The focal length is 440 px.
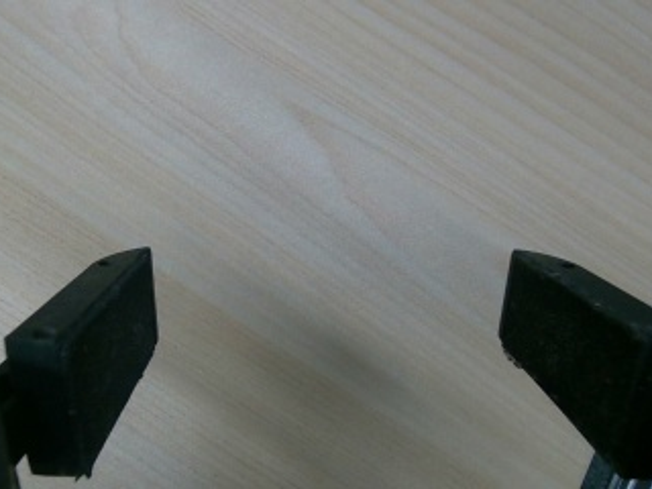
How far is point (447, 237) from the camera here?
0.500ft

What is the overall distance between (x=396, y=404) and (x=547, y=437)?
0.05 metres

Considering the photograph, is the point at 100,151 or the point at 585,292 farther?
the point at 100,151

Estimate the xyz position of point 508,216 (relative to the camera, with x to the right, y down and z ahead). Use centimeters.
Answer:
(6.2, -0.9, 15.8)

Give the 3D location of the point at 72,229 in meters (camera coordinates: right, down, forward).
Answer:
(-0.078, -0.005, 0.129)

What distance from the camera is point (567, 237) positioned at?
0.16 meters

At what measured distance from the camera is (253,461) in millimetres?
129

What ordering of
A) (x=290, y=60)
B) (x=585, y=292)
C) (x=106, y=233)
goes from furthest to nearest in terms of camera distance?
(x=290, y=60), (x=106, y=233), (x=585, y=292)

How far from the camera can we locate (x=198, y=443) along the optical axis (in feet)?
0.41

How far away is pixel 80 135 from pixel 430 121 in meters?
0.12

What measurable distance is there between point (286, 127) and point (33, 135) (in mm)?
80

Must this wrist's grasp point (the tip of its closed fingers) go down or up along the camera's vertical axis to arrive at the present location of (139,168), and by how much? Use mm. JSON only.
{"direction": "up", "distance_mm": 31}

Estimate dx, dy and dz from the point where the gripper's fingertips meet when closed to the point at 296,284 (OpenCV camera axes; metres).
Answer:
(-0.009, 0.006, 0.027)

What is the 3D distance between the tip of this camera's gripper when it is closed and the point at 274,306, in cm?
3.2

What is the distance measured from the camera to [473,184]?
15.7cm

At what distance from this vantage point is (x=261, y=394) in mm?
132

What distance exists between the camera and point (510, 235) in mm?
157

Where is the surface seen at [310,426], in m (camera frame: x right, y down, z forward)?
(-0.005, 0.055, 0.133)

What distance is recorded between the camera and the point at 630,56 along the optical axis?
0.589 feet

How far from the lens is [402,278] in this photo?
14.7 centimetres

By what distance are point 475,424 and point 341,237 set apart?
0.07 meters

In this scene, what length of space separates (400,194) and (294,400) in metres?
0.07

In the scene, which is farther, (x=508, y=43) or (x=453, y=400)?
(x=508, y=43)

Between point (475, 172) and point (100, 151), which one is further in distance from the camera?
point (475, 172)

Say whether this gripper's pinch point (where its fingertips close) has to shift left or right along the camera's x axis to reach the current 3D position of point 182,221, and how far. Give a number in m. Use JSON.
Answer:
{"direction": "left", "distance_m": 0.045}

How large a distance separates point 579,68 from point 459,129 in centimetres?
5.7

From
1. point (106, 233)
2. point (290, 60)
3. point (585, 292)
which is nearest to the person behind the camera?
point (585, 292)
